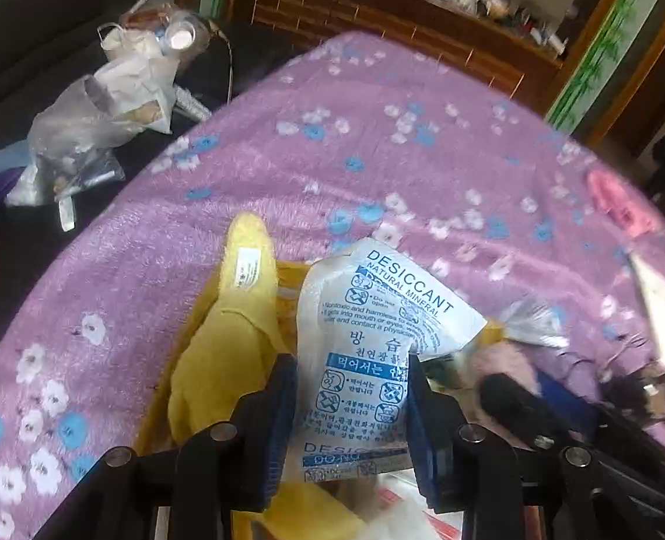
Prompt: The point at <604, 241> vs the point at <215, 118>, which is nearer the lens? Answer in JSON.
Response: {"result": "point at <215, 118>"}

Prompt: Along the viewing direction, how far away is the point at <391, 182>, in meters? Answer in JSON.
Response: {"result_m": 0.343}

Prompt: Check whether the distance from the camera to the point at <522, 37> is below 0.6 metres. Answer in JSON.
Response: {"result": false}

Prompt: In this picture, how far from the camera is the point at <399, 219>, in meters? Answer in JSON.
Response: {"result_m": 0.271}

